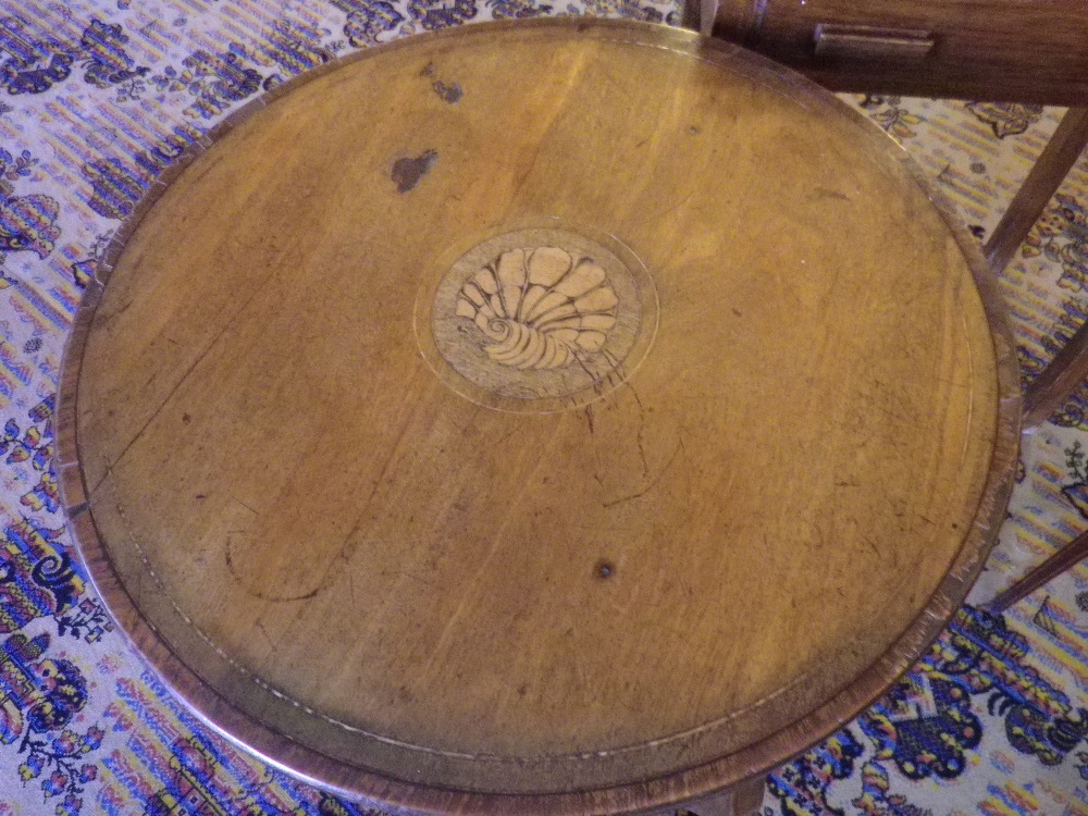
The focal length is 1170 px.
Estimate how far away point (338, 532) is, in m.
0.622
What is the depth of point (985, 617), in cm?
92.5
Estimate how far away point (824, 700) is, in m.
0.581
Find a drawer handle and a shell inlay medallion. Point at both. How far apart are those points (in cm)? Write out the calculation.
Drawer handle: pixel (872, 42), depth ≈ 78.2 cm
Shell inlay medallion: pixel (539, 319), depth ≈ 69.1 cm
Difference across the image ≈ 29.3 cm
Depth difference = 78.2 - 69.1 = 9.1 cm
Total distance = √(difference across the image² + depth difference²) = √(29.3² + 9.1²) = 30.7 cm
